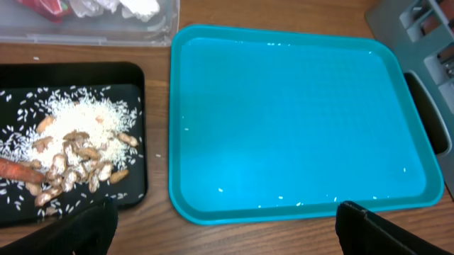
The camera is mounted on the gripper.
What is the fingertip distance to the carrot at (16, 172)? Answer in a sentence.
It's 11.1 inches.
Do we move right or left to line up with the black tray at (23, 77)? Answer in a sentence.
I'd say left.
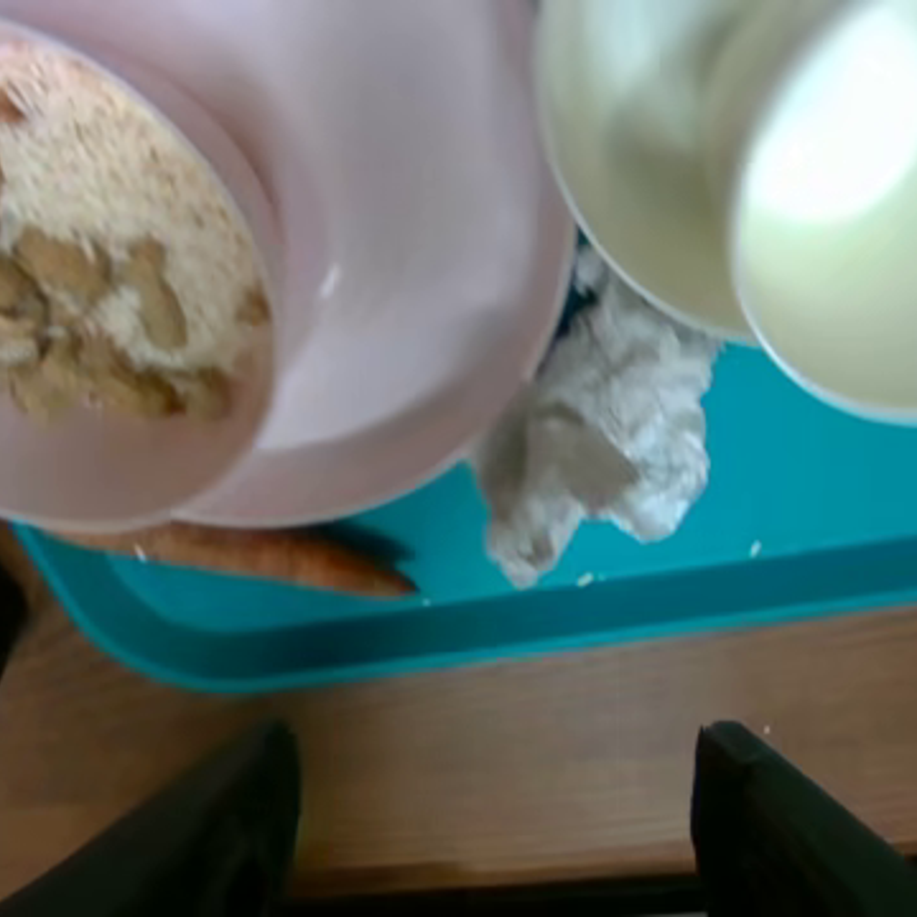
What is the fingertip distance to the white plate at (370, 92)? Answer in a sentence.
It's 6.3 inches.
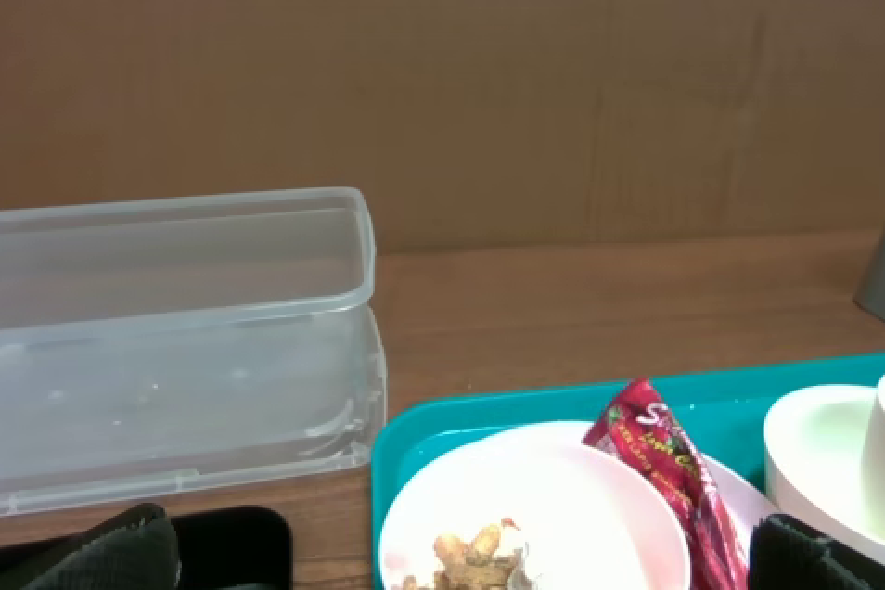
What is the fingertip distance to the white dish at (817, 422)? Answer in a sentence.
It's 11.5 inches.
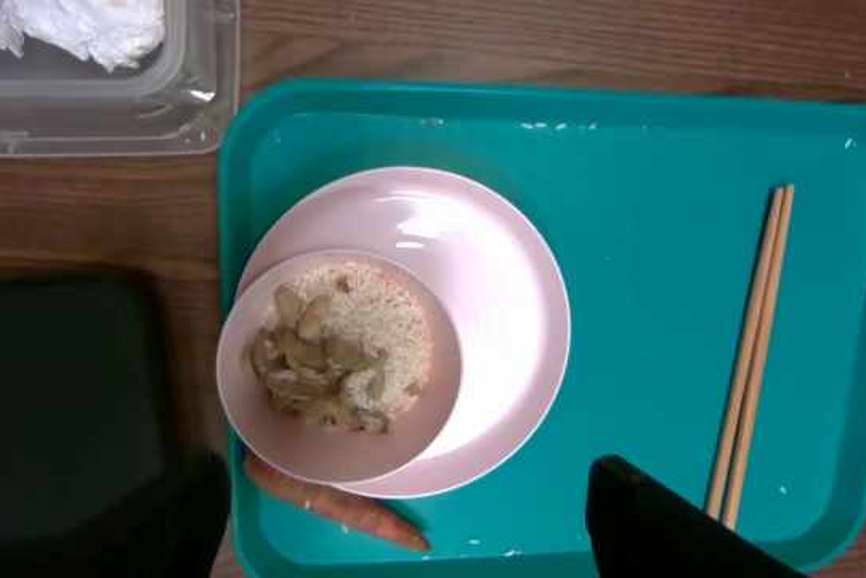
What is the fingertip distance to the carrot at (353, 511)? Answer in a sentence.
It's 8.8 inches.
